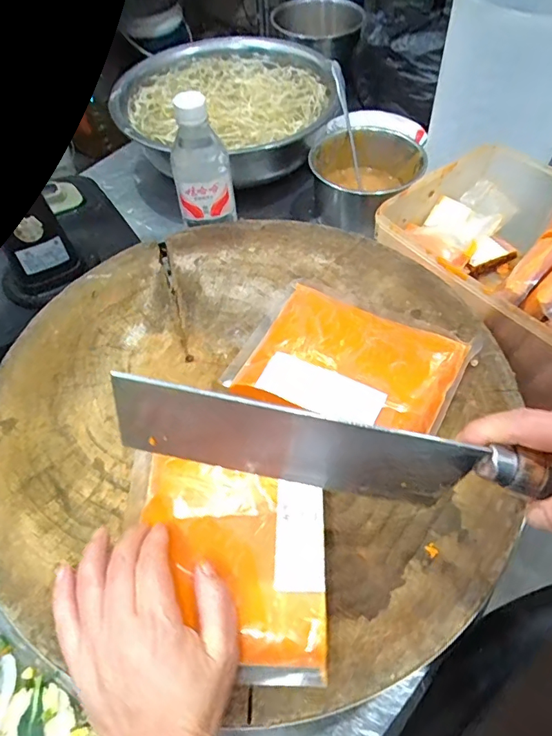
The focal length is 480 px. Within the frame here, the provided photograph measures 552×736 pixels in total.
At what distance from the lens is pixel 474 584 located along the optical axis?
0.328 meters

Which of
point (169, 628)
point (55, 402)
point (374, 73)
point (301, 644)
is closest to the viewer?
point (169, 628)

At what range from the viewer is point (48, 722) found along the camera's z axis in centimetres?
36.0

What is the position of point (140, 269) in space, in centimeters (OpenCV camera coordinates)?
(-14.3, -10.3, 50.9)

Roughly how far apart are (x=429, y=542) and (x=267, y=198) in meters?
0.570

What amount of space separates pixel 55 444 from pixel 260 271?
25.8cm

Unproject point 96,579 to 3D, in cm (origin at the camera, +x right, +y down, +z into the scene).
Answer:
(-10.9, 12.8, 29.4)

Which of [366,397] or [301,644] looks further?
[366,397]

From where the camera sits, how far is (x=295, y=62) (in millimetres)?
785

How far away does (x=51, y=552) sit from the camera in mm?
349

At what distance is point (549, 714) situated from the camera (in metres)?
0.202

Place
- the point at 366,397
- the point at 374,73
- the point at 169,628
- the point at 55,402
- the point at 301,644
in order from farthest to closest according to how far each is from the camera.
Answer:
the point at 374,73
the point at 55,402
the point at 366,397
the point at 301,644
the point at 169,628

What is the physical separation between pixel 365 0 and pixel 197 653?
2389mm

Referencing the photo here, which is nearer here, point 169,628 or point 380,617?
point 169,628

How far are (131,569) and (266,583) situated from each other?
84mm

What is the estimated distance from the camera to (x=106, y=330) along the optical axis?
0.467 metres

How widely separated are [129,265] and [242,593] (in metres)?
0.352

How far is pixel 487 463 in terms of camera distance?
0.872ft

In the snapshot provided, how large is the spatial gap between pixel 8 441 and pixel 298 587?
266 millimetres

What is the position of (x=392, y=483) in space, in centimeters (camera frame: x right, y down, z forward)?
(7.2, 7.1, 30.0)

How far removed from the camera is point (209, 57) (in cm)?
81.0

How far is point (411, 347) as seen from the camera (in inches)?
16.47
